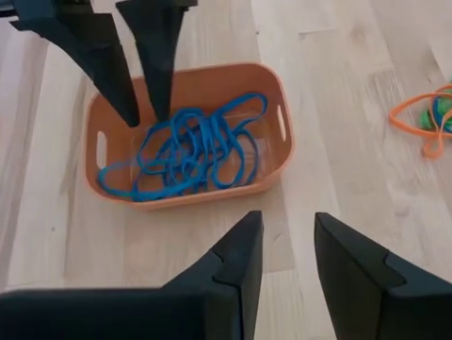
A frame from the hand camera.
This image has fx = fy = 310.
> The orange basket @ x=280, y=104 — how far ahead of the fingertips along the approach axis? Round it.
16 cm.
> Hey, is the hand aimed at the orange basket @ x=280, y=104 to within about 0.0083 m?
No.
